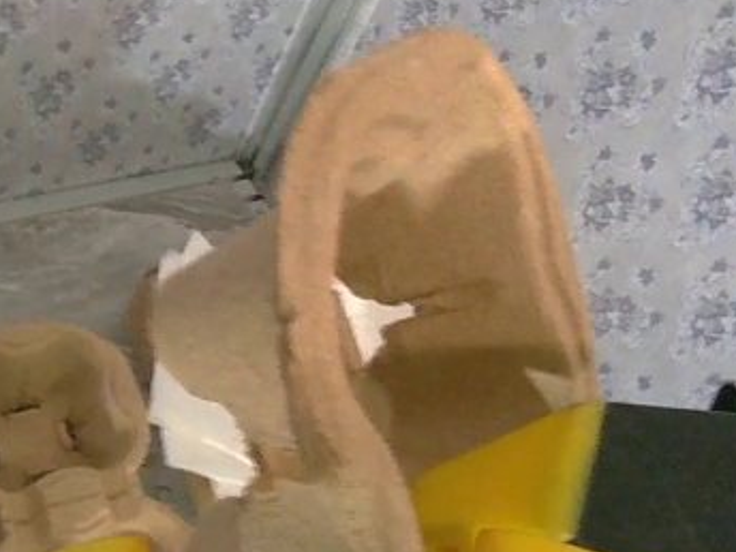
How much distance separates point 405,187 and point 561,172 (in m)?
0.55

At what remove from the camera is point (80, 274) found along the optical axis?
2.202ft

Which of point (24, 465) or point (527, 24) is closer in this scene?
point (24, 465)

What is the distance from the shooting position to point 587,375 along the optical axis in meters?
0.17

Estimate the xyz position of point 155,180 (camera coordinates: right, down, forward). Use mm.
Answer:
(-207, -92, 802)

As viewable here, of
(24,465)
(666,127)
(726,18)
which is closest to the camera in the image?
(24,465)

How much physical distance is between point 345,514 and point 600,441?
0.06m

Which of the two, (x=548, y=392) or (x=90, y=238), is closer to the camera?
(x=548, y=392)

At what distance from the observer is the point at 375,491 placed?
9.4 cm

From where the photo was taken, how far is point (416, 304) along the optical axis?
177 millimetres

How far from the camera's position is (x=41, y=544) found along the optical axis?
0.40m

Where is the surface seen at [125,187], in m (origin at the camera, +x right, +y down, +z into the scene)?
(-0.229, -0.084, 0.775)

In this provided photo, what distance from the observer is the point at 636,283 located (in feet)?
2.16

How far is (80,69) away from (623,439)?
2.001ft

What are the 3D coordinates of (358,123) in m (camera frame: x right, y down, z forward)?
(-0.001, -0.020, 0.107)

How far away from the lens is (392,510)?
9.8 centimetres

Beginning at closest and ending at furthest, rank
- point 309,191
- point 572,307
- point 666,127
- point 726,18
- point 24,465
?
point 309,191, point 572,307, point 24,465, point 726,18, point 666,127

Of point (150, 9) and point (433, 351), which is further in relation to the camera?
point (150, 9)

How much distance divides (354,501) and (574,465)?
5.4 cm

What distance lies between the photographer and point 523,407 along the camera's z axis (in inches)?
6.90

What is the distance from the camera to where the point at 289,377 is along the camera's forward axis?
8.8 centimetres

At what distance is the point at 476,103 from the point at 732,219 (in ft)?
1.67
